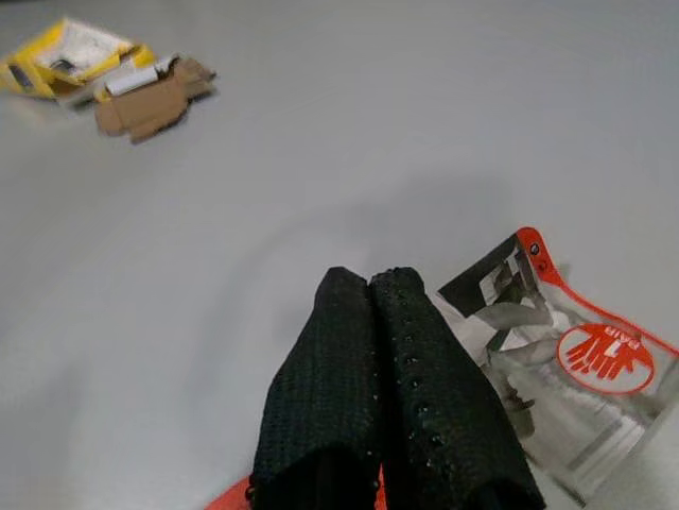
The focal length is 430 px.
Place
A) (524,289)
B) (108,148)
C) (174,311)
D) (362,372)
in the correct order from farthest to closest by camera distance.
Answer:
(108,148), (174,311), (524,289), (362,372)

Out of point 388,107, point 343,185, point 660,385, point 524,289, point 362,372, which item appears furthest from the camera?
point 388,107

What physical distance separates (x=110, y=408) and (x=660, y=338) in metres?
0.19

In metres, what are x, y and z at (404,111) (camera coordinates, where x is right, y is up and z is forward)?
(0.039, 0.084, 0.256)

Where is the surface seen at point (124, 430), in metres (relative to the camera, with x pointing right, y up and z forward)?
(-0.076, -0.064, 0.153)

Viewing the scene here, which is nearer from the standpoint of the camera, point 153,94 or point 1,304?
point 1,304

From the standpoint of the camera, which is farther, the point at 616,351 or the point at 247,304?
the point at 247,304

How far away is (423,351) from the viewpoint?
66mm

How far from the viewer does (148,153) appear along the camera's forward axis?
295mm

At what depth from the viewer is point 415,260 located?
0.17 metres

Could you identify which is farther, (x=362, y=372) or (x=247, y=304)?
(x=247, y=304)

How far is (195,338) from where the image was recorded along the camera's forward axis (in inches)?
6.83

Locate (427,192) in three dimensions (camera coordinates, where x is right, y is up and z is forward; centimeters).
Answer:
(4.1, 2.8, 20.2)

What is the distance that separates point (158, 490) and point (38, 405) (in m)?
0.07

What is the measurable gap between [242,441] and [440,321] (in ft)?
0.32

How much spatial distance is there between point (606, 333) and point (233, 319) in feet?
0.45

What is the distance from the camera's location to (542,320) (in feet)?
0.48

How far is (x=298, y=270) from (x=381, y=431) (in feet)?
0.43

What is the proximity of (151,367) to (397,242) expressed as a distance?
11.2 cm

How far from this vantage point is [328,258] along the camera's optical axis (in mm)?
187

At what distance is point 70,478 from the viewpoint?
0.14m

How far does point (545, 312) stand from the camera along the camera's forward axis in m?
0.15

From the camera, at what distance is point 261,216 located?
8.55 inches
